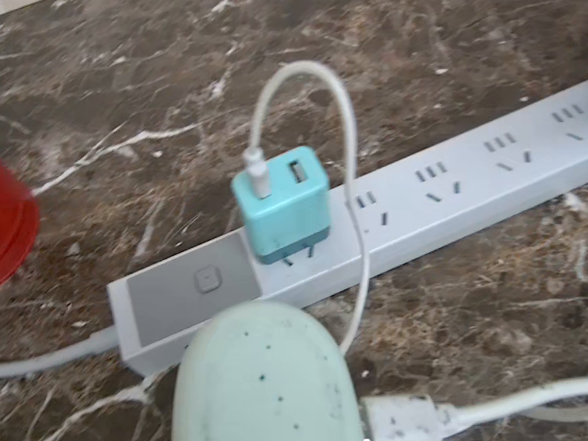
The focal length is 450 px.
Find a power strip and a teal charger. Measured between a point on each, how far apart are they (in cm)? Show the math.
Power strip: pixel (566, 139), depth ≈ 24.3 cm
Teal charger: pixel (287, 218), depth ≈ 20.4 cm
Difference across the image ≈ 15.7 cm
Depth difference = 24.3 - 20.4 = 3.9 cm
Total distance = √(difference across the image² + depth difference²) = √(15.7² + 3.9²) = 16.2 cm
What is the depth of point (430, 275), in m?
0.252
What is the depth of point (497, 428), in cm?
21.4
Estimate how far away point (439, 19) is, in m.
0.343
